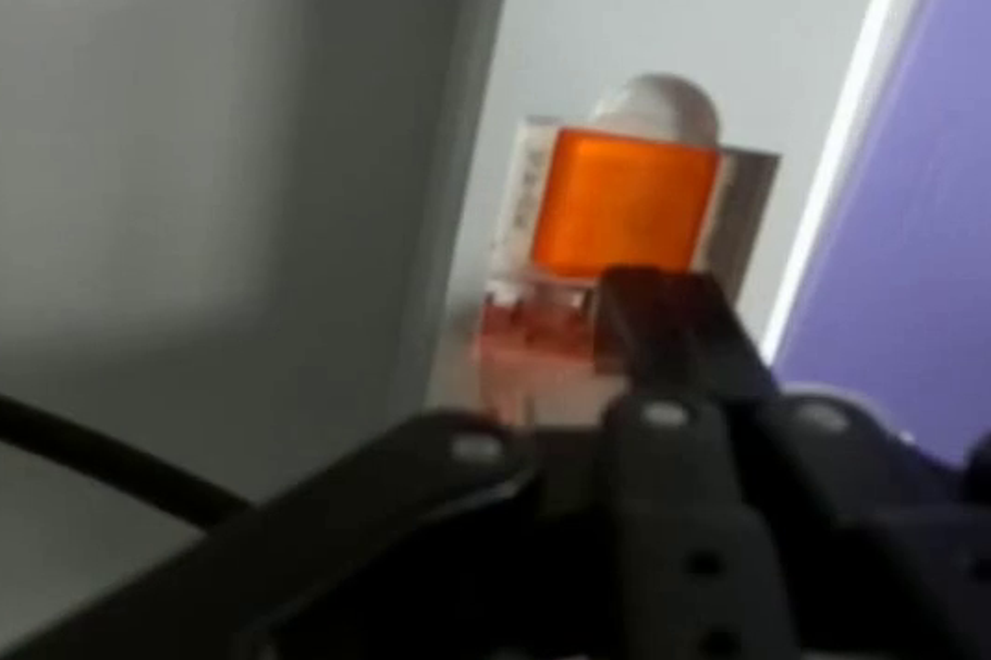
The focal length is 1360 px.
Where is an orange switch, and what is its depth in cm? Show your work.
Location: (625, 206)
Edge pixels: (545, 198), (704, 222)
Size in the image = √((704 - 545)² + (222 - 198)²) = 161 px
Actual size ≈ 2.1 cm
Depth = focal length × actual size / size in the image = 1360 × 2.1 / 161 = 17.7 cm
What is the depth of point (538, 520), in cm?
12.2
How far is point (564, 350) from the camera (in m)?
0.182
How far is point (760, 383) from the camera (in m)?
0.138
